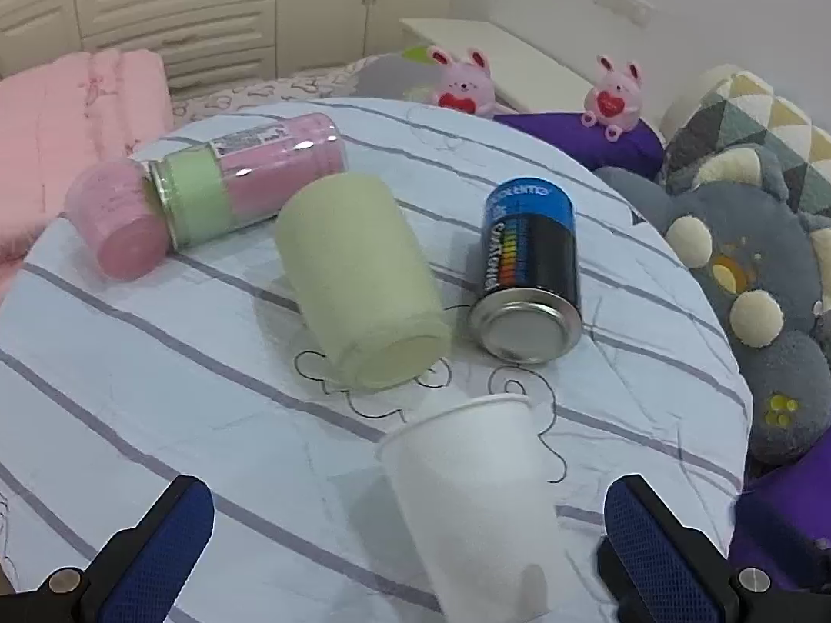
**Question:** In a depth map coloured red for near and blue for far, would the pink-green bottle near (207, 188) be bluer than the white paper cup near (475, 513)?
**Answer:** yes

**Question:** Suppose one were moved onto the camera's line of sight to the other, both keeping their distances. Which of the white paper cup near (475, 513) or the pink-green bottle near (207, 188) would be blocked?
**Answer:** the pink-green bottle

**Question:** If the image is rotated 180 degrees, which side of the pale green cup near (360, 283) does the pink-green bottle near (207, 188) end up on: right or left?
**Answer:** right

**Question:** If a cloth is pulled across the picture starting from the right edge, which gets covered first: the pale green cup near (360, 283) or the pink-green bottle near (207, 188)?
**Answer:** the pale green cup

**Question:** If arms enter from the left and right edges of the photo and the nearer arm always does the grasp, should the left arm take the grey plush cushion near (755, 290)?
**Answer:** no

